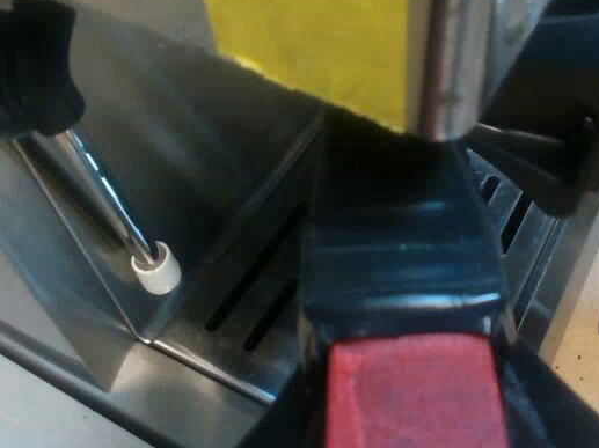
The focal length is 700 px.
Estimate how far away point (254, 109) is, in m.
0.256
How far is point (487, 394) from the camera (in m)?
0.079
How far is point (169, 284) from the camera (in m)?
0.230
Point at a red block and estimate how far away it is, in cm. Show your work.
Pixel: (415, 416)
Edge pixels: (328, 409), (502, 409)
Size in the image = 502 - 328 = 174 px
True size ≈ 1.9 cm
Distance from the camera = focal length · true size / size in the image = 700 · 1.9 / 174 = 7.6 cm
